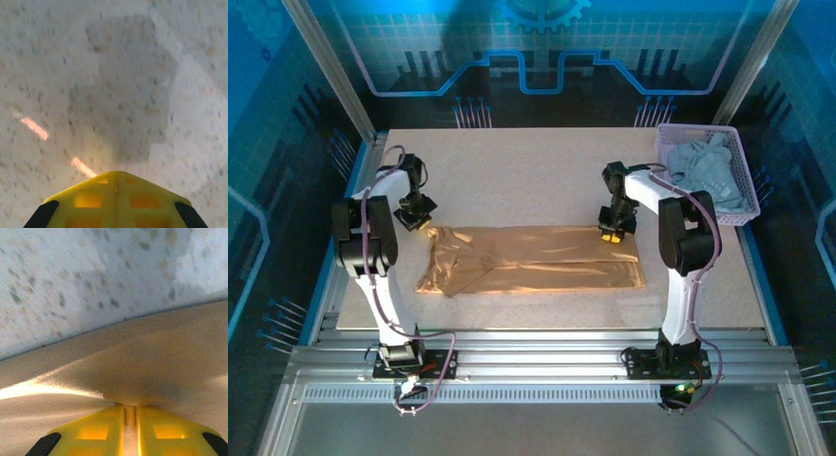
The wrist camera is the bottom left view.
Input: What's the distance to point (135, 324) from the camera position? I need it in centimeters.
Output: 7 centimeters
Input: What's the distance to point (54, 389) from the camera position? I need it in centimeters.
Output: 8 centimeters
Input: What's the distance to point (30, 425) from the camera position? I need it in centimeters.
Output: 10 centimeters
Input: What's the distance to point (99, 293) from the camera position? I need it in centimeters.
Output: 6 centimeters
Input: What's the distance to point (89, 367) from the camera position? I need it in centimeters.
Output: 8 centimeters
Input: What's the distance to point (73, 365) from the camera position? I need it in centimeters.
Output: 7 centimeters
